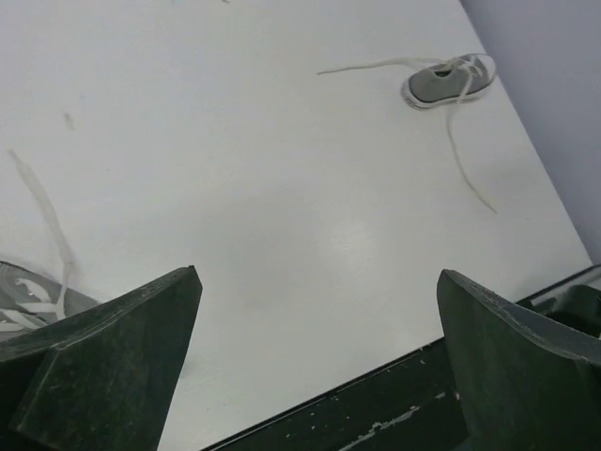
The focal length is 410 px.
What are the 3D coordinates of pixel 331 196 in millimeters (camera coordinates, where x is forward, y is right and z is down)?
(615, 47, -43)

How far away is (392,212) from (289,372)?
291 mm

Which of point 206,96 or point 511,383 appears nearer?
point 511,383

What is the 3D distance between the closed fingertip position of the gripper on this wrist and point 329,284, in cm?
42.5

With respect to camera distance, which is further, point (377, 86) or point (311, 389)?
point (377, 86)

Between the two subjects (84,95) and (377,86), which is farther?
(377,86)

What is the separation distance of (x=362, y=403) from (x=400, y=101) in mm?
510

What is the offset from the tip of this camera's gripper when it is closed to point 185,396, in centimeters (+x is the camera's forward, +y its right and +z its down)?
(31.6, -13.6, 17.4)

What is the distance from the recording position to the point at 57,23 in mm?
562

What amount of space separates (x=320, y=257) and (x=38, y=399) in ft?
1.670

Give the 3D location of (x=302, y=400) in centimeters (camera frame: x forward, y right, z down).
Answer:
(50.4, 0.4, 21.8)

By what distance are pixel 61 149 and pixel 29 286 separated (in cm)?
17.9

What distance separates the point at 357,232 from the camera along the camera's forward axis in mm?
610

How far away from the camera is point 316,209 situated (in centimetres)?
59.9

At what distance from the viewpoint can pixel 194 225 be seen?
1.751 ft

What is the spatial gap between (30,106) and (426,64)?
0.658 metres

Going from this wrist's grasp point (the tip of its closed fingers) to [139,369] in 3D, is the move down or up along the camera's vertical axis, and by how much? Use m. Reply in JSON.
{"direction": "down", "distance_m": 0.019}

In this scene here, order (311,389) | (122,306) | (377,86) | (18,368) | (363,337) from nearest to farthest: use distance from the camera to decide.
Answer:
(18,368) → (122,306) → (311,389) → (363,337) → (377,86)

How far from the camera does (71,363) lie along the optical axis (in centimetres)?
8.2

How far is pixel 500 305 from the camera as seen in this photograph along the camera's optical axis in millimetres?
100

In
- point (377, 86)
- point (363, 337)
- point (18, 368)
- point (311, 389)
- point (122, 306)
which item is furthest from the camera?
point (377, 86)

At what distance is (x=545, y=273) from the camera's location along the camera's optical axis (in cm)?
71.6

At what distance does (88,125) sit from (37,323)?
0.254 meters

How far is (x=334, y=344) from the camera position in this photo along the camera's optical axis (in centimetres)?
54.2

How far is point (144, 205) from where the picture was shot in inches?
20.52

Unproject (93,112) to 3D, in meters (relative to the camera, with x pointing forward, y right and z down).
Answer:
(0.539, -0.262, -0.144)

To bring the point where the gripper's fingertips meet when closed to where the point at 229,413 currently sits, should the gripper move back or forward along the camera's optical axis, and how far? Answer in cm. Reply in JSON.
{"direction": "forward", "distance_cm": 32.5}
